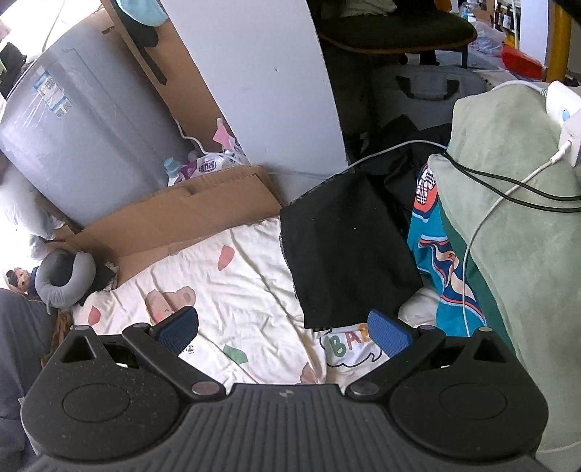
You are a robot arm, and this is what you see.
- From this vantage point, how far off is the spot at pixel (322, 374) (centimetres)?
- The spot at pixel (322, 374) sits about 54.1 centimetres away.
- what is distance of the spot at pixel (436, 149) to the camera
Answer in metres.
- The camera is 0.641 metres from the spot at pixel (436, 149).
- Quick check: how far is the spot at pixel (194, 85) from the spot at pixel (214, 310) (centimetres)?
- Best guess: 69.5 centimetres.
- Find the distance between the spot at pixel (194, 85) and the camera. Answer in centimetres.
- Roughly 72.2 centimetres from the viewpoint.
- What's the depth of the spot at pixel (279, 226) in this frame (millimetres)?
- About 768 millimetres.
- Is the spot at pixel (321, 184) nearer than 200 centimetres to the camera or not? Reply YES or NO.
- YES.
